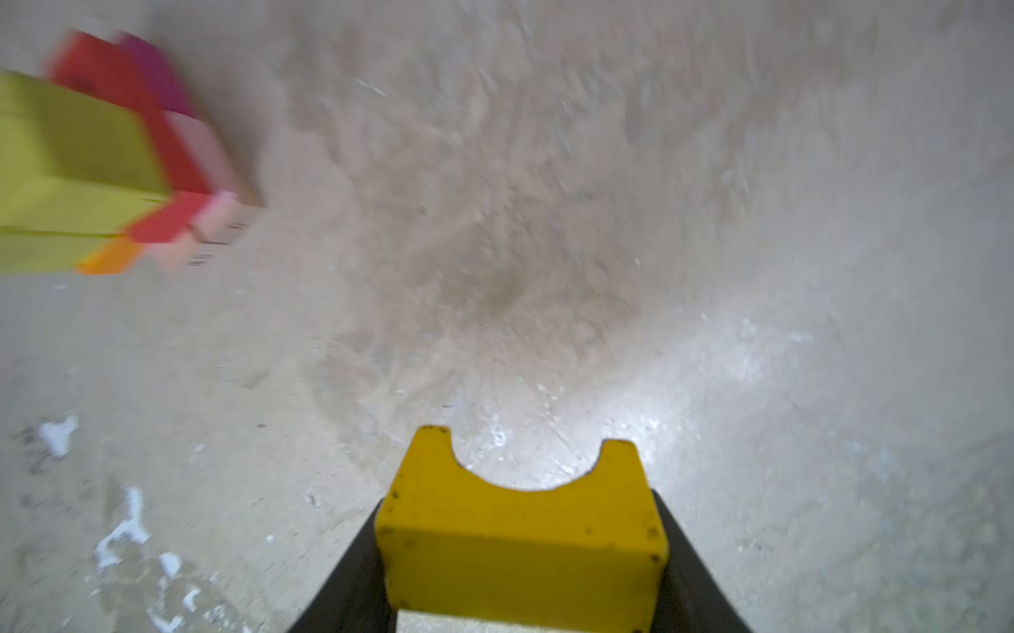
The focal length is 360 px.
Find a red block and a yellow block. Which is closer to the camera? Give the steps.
Red block: at (93, 69), depth: about 11.6 cm
Yellow block: at (557, 557), depth: about 6.7 cm
Compare the depths: 6.7 < 11.6
Closer to the camera: yellow block
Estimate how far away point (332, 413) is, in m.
0.174
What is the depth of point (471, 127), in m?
0.144
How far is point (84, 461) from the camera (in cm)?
21.0
